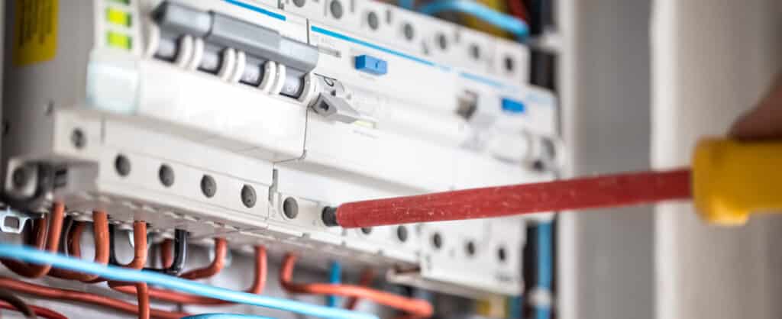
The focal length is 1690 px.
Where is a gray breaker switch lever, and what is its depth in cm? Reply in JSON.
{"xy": [334, 101], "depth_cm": 57.8}
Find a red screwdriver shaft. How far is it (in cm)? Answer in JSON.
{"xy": [517, 200], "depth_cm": 50.8}
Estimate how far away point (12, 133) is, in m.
0.540
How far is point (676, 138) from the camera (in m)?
0.675
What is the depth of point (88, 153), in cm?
52.6
